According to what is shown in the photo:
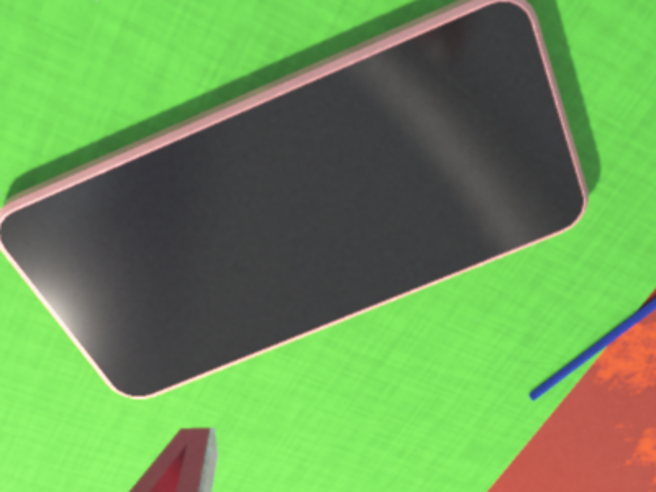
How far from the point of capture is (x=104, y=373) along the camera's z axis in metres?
0.23

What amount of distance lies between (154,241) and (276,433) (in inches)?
3.47

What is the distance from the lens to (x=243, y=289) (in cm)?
22.3

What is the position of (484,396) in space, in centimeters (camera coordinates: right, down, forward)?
(5.4, 5.2, 26.2)

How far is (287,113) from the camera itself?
7.73 inches

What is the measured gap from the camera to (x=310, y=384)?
0.833 feet

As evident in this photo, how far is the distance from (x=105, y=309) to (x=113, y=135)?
0.05m

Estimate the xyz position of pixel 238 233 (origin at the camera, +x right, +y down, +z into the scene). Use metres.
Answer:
(-0.025, -0.003, 0.214)

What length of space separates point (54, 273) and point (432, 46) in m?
0.12

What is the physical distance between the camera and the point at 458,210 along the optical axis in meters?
0.21

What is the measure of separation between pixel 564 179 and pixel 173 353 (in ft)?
0.41

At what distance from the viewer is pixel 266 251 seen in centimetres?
21.7

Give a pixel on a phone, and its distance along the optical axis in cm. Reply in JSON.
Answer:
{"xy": [305, 199], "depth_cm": 20.9}

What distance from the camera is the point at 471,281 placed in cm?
23.7

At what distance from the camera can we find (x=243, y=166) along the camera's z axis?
203 millimetres
